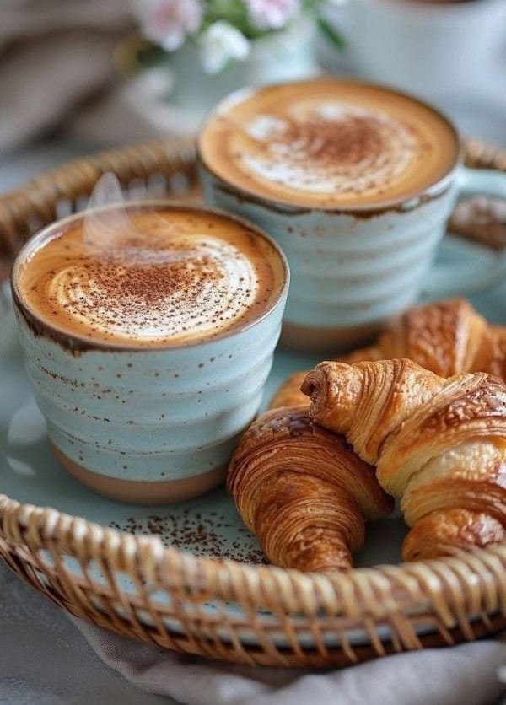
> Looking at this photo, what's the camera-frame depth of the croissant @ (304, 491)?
51.7cm
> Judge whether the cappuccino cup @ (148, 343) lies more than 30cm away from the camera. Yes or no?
Yes
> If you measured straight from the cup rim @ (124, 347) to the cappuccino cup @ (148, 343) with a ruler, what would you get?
1.2cm
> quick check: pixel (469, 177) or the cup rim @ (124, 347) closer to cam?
The cup rim @ (124, 347)
